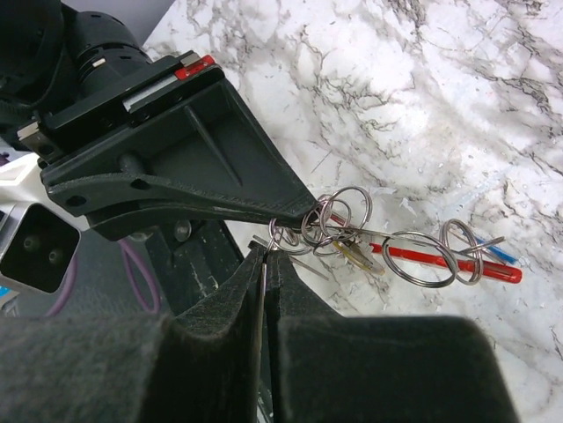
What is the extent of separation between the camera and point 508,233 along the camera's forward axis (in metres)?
0.266

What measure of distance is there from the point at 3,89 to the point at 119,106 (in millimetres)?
85

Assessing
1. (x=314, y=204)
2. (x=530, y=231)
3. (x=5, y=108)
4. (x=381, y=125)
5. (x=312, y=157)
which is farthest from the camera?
(x=312, y=157)

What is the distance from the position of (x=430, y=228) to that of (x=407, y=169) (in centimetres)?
5.7

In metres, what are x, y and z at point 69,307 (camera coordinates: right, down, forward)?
(-0.357, 0.158, 0.574)

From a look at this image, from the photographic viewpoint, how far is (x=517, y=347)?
0.833 ft

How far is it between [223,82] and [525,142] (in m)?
0.241

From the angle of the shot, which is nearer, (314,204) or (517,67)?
(314,204)

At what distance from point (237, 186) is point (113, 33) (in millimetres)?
144

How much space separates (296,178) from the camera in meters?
0.158

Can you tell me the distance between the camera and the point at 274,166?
162mm

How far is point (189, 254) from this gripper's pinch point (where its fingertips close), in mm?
315

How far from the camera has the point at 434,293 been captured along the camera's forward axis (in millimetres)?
289

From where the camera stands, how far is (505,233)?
0.879 feet

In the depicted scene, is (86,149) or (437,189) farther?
(437,189)

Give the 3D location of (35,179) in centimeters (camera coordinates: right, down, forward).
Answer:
(-12.5, -1.7, 17.2)

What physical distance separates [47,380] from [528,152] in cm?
32.4

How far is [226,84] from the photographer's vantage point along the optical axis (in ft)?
0.553

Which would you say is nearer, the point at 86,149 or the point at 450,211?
the point at 86,149

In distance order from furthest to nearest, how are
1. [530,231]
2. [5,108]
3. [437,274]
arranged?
[437,274] → [530,231] → [5,108]

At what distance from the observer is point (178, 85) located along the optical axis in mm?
164

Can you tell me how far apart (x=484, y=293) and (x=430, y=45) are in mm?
225

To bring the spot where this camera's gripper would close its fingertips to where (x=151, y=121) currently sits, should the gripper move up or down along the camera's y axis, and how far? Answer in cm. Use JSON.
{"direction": "up", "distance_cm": 6.2}

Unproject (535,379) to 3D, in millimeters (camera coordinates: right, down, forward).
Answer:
(182, 119, 246)

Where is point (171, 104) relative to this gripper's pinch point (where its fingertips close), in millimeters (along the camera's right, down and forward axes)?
(-47, -71, 18)

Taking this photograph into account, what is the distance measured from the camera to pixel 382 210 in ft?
1.056

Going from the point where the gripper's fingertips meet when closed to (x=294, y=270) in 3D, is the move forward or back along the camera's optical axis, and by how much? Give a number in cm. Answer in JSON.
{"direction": "back", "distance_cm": 3.5}
